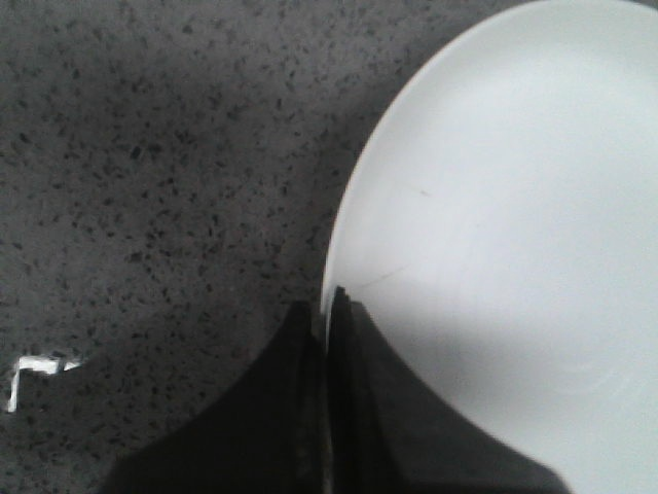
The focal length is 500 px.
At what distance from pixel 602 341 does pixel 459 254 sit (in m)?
0.06

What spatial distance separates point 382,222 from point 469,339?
1.87 inches

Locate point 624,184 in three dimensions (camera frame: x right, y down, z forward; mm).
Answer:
(103, -14, 178)

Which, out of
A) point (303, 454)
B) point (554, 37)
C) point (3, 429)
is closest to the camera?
point (303, 454)

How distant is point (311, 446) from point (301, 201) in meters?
0.08

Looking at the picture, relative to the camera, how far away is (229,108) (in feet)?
0.50

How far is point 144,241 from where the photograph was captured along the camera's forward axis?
0.14 m

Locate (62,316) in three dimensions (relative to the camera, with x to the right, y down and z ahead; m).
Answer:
(-0.071, 0.024, 0.135)

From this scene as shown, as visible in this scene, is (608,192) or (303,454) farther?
(608,192)

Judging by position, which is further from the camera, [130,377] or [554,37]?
[554,37]

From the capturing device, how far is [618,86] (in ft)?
0.58

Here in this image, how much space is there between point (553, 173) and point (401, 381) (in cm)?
11.6

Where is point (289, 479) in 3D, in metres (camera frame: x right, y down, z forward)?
(-0.004, 0.027, 0.055)

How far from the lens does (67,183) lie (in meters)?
0.14

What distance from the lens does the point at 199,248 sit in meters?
0.15

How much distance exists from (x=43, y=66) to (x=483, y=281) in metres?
0.14

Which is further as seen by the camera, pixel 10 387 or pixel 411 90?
pixel 411 90

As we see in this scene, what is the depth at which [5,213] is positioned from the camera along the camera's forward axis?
135 millimetres

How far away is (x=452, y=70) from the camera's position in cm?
15.8

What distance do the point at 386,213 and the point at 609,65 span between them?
94mm

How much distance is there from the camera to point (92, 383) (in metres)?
0.14

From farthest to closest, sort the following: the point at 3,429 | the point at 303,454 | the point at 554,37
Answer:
the point at 554,37 > the point at 3,429 > the point at 303,454

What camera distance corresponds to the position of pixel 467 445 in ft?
0.22
